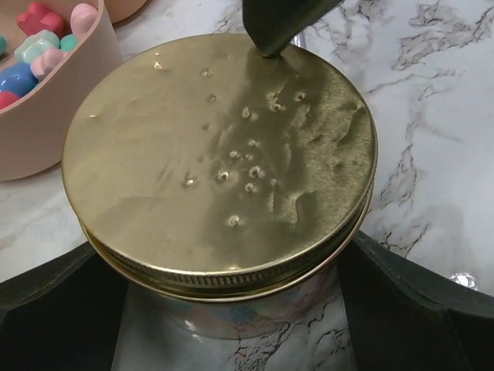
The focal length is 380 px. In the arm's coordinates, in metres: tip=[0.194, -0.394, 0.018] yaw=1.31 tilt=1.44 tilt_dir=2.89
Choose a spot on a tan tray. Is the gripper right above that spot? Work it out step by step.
Tan tray: at (16, 142)
Spot straight below the gripper: (240, 233)
Error right in the image ≈ -0.087 m
Error up in the image ≈ 0.027 m
Image right, in the arm's axes = (cos(yaw), sin(yaw)) = (cos(1.31), sin(1.31)) = (0.258, 0.966)
Image up, in the arm's axes = (-sin(yaw), cos(yaw)) = (-0.966, 0.258)
Move = error right · image right + error up · image up = -0.087 · (0.258, 0.966) + 0.027 · (-0.966, 0.258) = (-0.049, -0.077) m
Target = tip + move = (0.194, -0.394) + (-0.049, -0.077) = (0.145, -0.471) m
Length of the move = √((-0.049)² + (-0.077)²) = 0.091 m
Lined up (within 0.02 m)? 0.091 ≥ 0.02, so no
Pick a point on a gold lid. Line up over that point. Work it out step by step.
Gold lid: at (218, 159)
Spot straight below the gripper: (240, 233)
Error right in the image ≈ -0.003 m
Error up in the image ≈ -0.009 m, ignoring height (the point only appears above the landing spot because of the viewpoint)
Image right, in the arm's axes = (cos(yaw), sin(yaw)) = (cos(1.31), sin(1.31)) = (0.258, 0.966)
Image up, in the arm's axes = (-sin(yaw), cos(yaw)) = (-0.966, 0.258)
Move = error right · image right + error up · image up = -0.003 · (0.258, 0.966) + (-0.009) · (-0.966, 0.258) = (0.008, -0.005) m
Target = tip + move = (0.194, -0.394) + (0.008, -0.005) = (0.202, -0.399) m
Length of the move = √(0.008² + (-0.005)²) = 0.009 m
Already lined up (within 0.02 m)? 0.009 < 0.02, so yes
